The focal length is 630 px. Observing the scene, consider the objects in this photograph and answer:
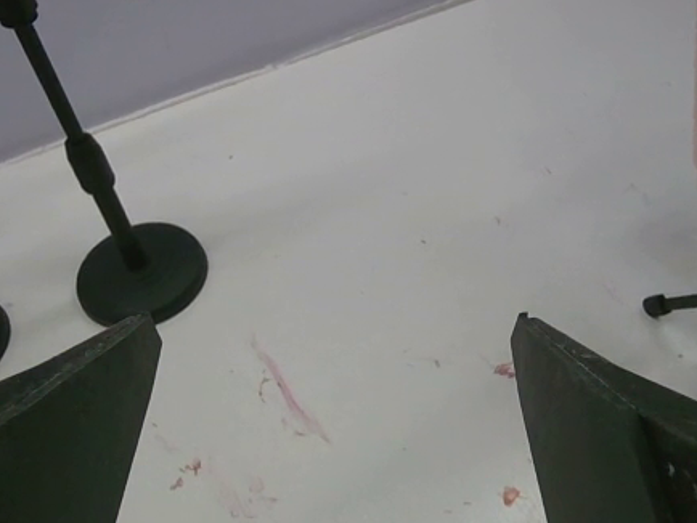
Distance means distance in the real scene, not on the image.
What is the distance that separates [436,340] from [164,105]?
0.436 m

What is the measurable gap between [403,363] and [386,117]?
30.5 centimetres

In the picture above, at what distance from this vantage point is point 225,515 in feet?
1.335

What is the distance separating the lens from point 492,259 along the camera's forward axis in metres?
0.530

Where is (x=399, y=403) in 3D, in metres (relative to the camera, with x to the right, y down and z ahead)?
(0.036, 0.101, 0.449)

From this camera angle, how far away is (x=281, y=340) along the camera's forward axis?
0.492 meters

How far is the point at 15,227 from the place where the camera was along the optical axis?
0.602 metres

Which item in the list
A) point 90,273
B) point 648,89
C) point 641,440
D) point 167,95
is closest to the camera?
point 641,440

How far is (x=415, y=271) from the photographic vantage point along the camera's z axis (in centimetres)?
52.7

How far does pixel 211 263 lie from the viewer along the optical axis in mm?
552

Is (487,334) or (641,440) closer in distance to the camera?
(641,440)

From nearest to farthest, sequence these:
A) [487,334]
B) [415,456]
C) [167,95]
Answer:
[415,456] → [487,334] → [167,95]

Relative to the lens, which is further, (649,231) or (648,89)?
(648,89)

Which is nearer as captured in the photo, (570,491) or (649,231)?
(570,491)

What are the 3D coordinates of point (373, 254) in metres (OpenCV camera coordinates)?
(0.022, -0.006, 0.545)

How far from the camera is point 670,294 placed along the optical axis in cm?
49.2

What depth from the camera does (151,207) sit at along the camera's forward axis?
606 mm

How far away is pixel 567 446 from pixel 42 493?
8.8 cm

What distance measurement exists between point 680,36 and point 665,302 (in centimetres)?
43.0

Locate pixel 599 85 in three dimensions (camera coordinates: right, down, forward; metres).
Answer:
(0.276, -0.193, 0.679)

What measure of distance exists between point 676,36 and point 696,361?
467 mm

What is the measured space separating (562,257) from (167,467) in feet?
1.145

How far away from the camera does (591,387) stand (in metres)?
0.100
